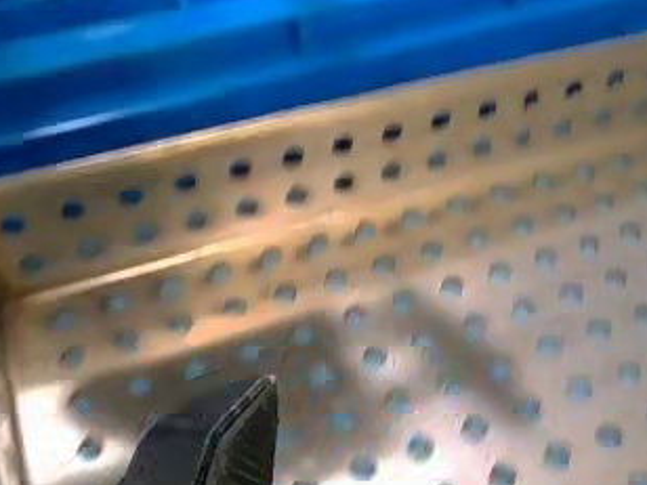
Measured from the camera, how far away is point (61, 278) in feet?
0.748

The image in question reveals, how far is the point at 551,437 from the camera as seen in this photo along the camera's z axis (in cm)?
19.7

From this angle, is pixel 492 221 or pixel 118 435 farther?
pixel 492 221

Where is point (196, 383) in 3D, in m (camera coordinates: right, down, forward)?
(-0.032, 0.035, 0.210)

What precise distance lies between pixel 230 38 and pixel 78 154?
5.0 centimetres

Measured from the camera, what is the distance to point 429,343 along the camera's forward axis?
0.217 m

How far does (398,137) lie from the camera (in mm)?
240

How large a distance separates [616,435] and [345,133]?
0.107m

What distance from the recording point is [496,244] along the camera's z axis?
238mm

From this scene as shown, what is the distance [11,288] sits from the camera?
22.4 cm

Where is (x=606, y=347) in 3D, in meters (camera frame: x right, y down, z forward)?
(0.075, 0.028, 0.214)

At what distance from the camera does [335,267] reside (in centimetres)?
23.4

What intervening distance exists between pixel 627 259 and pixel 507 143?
51 mm

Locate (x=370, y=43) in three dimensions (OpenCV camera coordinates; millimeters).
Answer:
(14, -56, 238)

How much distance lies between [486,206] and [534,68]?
42 millimetres

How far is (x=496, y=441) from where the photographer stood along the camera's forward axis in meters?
0.197

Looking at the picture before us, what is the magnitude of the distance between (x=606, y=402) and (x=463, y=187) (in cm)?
8.1

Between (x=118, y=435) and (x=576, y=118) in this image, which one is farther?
(x=576, y=118)

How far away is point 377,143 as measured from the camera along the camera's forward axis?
23.8 centimetres

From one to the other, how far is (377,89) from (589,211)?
0.239 ft

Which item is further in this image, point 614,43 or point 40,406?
point 614,43
